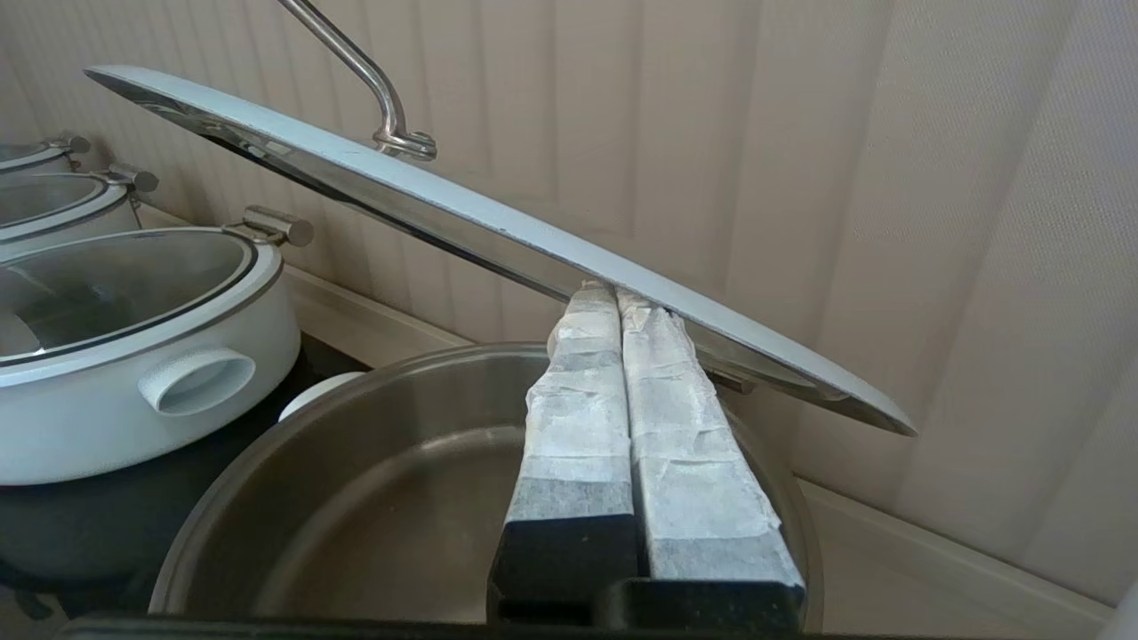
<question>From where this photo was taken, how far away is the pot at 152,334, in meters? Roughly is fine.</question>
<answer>0.44m.</answer>
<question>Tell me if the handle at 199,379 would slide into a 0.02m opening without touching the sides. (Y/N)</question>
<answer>N.</answer>
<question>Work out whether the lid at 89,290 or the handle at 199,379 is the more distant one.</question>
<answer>The lid.</answer>
